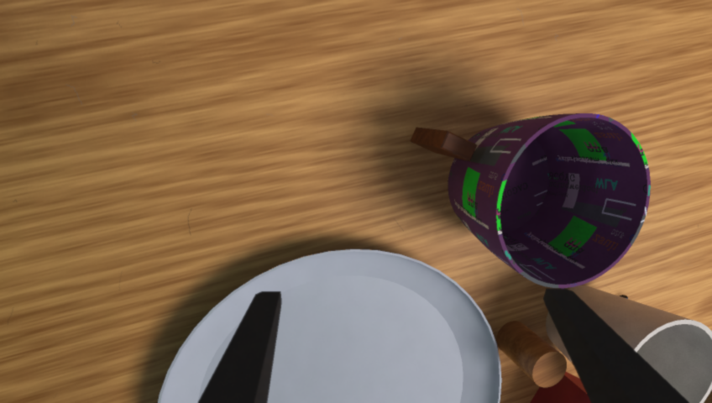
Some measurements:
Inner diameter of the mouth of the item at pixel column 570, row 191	0.096 m
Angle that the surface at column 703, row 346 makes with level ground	82°
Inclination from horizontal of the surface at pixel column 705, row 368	81°
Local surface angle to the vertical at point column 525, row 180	90°
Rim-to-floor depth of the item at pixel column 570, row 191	0.075 m
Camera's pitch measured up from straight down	18°
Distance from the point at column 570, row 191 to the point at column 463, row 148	0.107 m
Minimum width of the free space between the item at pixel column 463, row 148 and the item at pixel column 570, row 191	0.007 m
